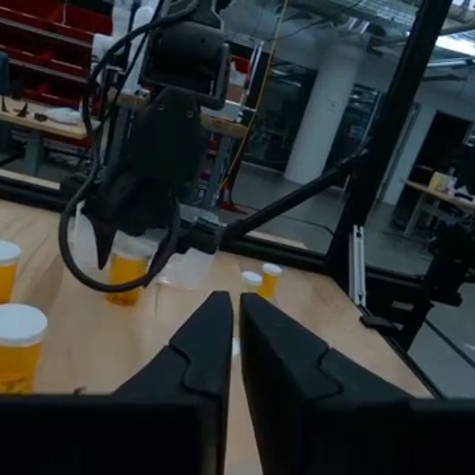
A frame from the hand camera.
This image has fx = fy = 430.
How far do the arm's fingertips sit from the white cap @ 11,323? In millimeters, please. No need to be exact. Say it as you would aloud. two hundred thirty-three millimetres
